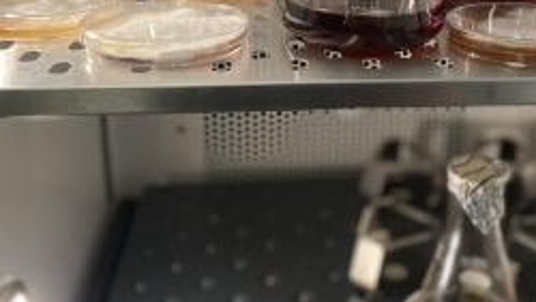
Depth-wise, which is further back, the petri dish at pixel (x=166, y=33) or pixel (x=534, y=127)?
pixel (x=534, y=127)
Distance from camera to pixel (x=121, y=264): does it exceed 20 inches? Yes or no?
yes
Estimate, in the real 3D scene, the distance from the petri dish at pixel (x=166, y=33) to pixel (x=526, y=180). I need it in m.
0.448
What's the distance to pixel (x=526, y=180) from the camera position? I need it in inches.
35.2
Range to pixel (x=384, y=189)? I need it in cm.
86.6
